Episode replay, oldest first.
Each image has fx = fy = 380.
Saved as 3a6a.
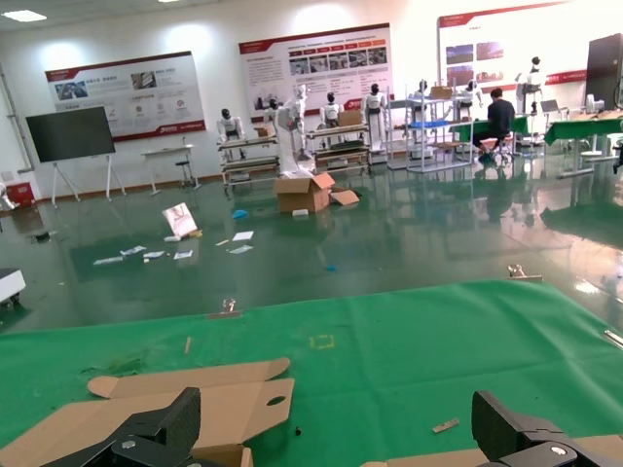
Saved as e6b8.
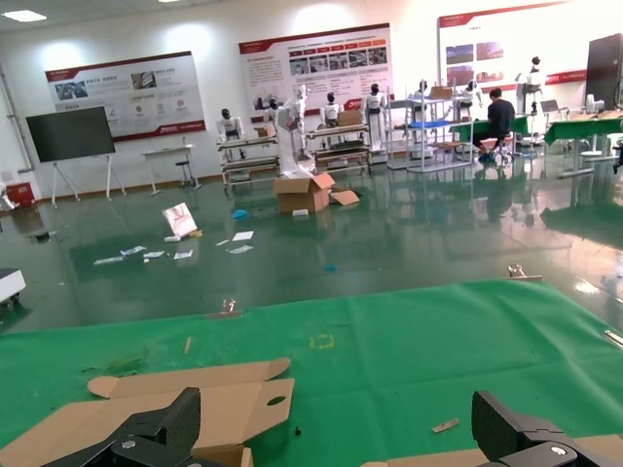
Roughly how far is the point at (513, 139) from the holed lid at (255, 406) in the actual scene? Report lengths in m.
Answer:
6.87
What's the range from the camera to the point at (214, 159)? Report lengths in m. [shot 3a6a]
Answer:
6.94
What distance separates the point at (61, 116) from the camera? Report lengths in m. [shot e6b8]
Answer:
5.95
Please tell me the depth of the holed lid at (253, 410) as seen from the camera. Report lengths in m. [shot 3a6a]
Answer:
0.46
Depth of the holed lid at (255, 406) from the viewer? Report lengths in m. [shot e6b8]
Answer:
0.46
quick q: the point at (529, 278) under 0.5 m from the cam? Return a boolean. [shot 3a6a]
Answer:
False
